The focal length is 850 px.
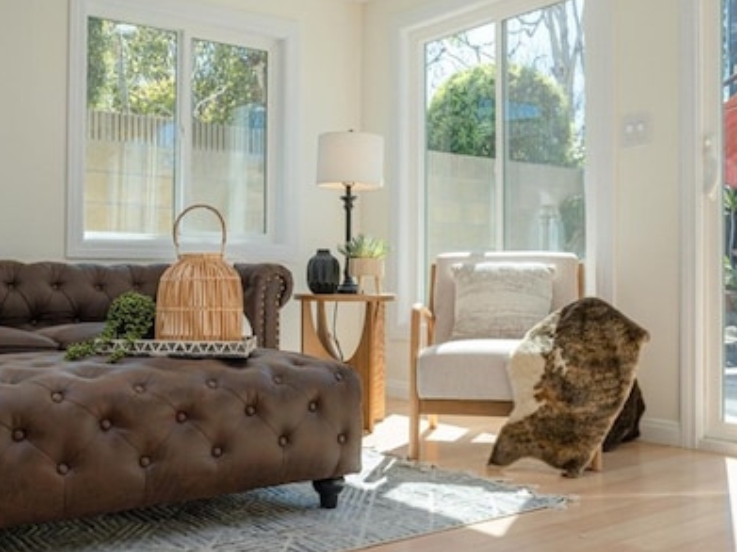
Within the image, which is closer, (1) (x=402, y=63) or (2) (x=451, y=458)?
(2) (x=451, y=458)

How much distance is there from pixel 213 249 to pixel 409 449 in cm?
191

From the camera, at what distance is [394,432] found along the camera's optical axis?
388cm

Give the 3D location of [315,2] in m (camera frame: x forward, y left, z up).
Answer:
(5.25, 0.33, 1.69)

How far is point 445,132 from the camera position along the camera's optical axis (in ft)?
16.5

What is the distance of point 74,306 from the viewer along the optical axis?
375 centimetres

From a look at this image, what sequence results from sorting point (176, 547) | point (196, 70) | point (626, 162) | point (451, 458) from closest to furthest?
1. point (176, 547)
2. point (451, 458)
3. point (626, 162)
4. point (196, 70)

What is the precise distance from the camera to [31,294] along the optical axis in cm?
364

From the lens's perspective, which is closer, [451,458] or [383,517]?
[383,517]

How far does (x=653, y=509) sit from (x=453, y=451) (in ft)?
3.20

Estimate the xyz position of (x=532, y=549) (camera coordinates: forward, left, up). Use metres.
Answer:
(2.19, -0.40, -0.68)

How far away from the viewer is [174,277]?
2.40 m

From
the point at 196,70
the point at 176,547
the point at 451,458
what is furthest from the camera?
the point at 196,70

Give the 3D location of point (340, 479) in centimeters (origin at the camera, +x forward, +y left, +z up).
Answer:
(248, 8, -59)

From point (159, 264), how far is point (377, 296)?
43.2 inches

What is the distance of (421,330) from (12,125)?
87.6 inches

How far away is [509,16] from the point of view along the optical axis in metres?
4.64

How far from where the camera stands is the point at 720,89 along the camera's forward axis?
3698mm

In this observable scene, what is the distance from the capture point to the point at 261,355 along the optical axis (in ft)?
8.30

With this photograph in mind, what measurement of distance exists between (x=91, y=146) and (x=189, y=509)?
8.56 feet

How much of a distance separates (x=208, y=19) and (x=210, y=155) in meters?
0.77

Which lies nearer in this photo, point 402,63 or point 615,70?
point 615,70

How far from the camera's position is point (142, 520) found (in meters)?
2.28
